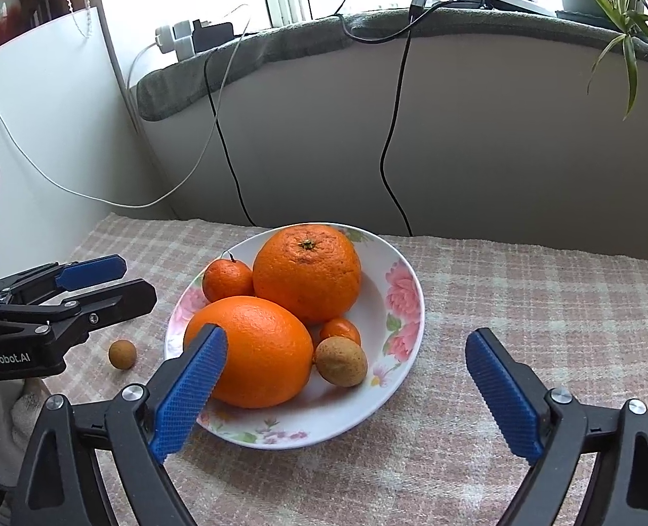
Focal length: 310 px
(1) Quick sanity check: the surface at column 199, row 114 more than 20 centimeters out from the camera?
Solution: yes
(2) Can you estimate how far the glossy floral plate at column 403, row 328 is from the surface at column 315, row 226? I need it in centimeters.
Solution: 8.9 centimeters
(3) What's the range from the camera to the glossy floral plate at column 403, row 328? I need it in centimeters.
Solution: 17.7 centimeters
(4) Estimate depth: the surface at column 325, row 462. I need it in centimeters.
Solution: 15.3 centimeters
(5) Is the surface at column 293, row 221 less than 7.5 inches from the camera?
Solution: no
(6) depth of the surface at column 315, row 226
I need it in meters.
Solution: 0.210 meters
